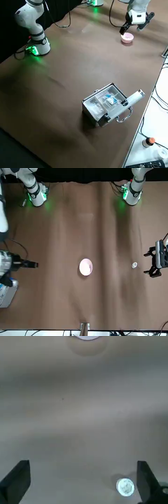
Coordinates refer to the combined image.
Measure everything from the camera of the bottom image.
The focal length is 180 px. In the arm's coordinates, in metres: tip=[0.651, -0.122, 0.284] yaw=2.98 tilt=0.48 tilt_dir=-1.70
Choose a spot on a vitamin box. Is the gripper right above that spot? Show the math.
Vitamin box: pixel (125, 487)
Going straight down, the gripper lands at: (95, 468)
Gap right in the image ≈ 0.063 m
Gap up in the image ≈ -0.036 m
Image right, in the arm's axes = (cos(yaw), sin(yaw)) = (cos(2.98), sin(2.98)) = (-0.987, 0.161)
Image up, in the arm's axes = (-sin(yaw), cos(yaw)) = (-0.161, -0.987)
Move = gap right × image right + gap up × image up = 0.063 × (-0.987, 0.161) + (-0.036) × (-0.161, -0.987) = (-0.056, 0.046) m
Target = tip + move = (0.651, -0.122) + (-0.056, 0.046) = (0.595, -0.076) m
Distance to move = √((-0.056)² + 0.046²) = 0.072 m
Lined up (within 0.02 m)? 0.072 ≥ 0.02, so no
